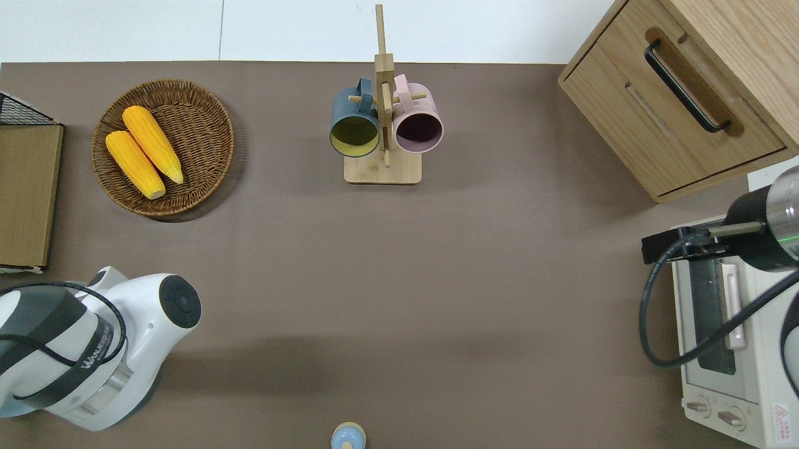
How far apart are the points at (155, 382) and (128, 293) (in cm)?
10.8
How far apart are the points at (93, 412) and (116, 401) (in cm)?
2.1
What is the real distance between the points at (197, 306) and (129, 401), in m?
0.121
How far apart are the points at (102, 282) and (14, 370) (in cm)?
21.7
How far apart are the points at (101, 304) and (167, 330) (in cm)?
9.4
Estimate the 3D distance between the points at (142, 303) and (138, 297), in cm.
1.0
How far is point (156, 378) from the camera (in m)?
0.499
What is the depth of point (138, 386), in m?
0.471
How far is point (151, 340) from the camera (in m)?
0.482
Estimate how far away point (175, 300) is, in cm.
50.7
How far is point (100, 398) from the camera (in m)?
0.442
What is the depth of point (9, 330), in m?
0.385
